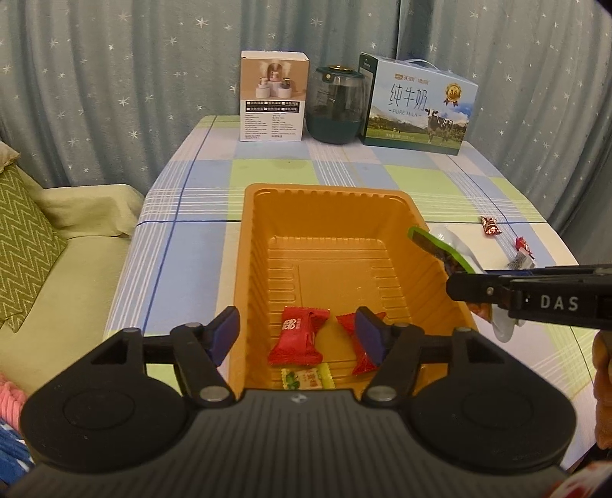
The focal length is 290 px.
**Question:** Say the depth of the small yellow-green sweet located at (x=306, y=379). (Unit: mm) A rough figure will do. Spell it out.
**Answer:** two hundred thirty millimetres

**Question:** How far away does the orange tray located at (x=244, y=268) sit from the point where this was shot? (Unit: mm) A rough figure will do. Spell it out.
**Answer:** two hundred forty-nine millimetres

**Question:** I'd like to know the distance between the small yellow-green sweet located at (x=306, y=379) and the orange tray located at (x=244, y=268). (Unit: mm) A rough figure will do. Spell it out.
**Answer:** one hundred twelve millimetres

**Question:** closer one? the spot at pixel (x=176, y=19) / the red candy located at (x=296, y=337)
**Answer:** the red candy located at (x=296, y=337)

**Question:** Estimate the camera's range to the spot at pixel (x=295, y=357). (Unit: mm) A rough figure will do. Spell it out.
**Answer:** two hundred thirty-nine millimetres

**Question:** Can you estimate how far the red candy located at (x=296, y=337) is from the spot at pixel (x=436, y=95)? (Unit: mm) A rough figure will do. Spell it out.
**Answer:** five hundred ninety-six millimetres

